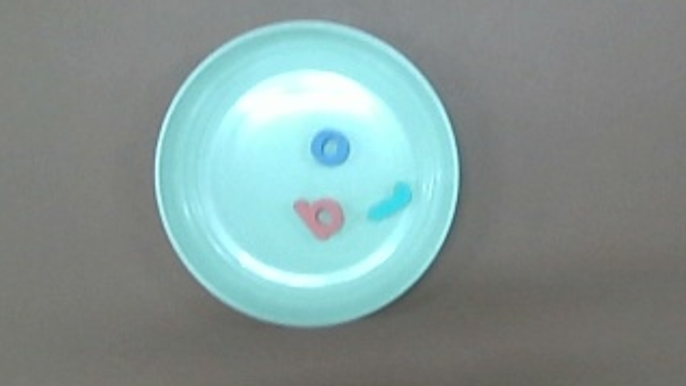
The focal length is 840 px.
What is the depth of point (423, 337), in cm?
57.1
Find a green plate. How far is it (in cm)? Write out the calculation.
Location: (305, 160)
Edges: (156, 173), (458, 173)
Size in pixels = 458 - 156 = 302 px
Physical size ≈ 19.6 cm
Distance = focal length × physical size / size in pixels = 840 × 19.6 / 302 = 54.5 cm
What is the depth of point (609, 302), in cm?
56.8
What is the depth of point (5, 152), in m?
0.567
